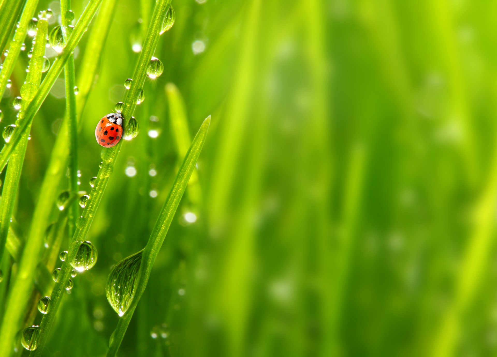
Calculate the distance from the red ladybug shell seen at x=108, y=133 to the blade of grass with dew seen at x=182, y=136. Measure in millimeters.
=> 24
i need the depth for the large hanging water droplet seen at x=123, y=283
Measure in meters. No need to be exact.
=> 0.08
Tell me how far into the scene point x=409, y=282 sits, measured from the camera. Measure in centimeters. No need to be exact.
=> 15
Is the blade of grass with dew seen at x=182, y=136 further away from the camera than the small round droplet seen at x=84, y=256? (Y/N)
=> Y
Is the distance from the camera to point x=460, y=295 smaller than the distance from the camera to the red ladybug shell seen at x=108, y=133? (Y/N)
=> N
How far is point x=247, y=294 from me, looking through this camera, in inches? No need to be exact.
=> 5
